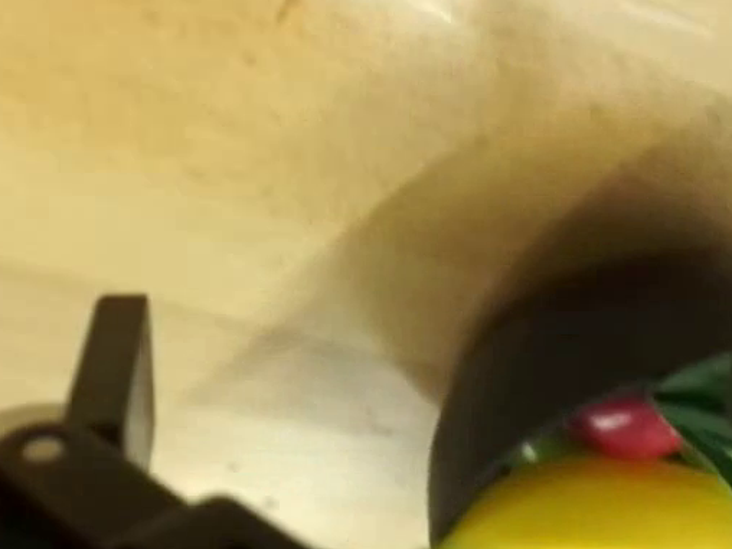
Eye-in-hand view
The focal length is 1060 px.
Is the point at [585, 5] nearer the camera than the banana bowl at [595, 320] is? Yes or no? yes
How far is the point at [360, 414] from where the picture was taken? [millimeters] about 373 mm
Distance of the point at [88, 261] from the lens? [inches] about 11.7 in
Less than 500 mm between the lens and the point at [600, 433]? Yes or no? yes
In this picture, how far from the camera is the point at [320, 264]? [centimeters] about 31.7 cm
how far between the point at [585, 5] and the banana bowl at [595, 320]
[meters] about 0.099 m
